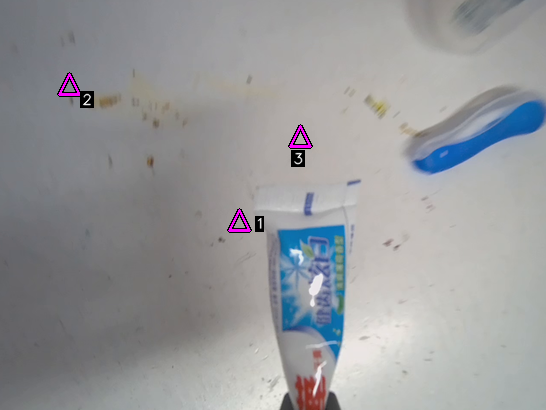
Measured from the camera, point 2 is 6.0 inches away.
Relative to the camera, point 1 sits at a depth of 6.2 inches.
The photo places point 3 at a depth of 6.6 inches.
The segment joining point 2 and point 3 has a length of 4.5 inches.
